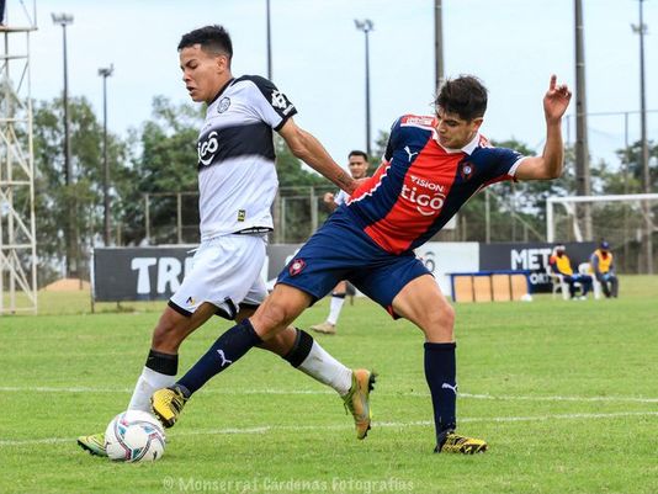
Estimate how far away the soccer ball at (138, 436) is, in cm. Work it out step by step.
Endpoints: (104, 436), (165, 436)
True size ≈ 31.6 cm
Size in pixels = 165 − 104 = 61 px
Focal length ≈ 1530 px
Distance = focal length × true size / size in pixels = 1530 × 31.6 / 61 = 792.6 cm
